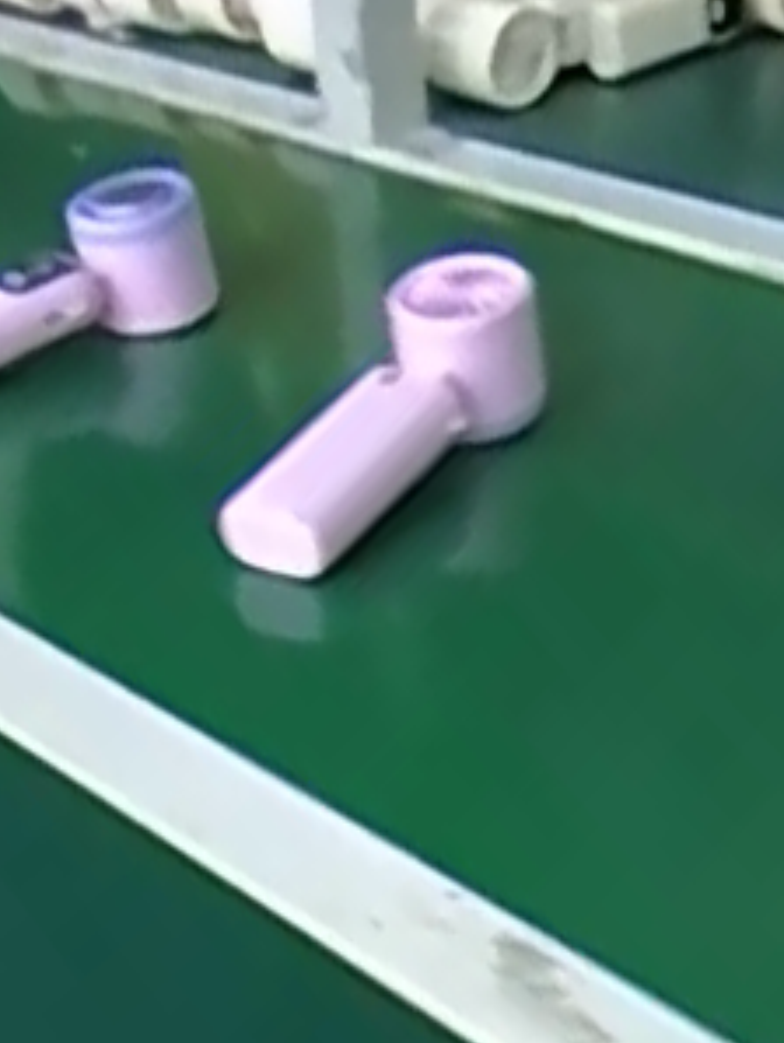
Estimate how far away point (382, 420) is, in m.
0.735
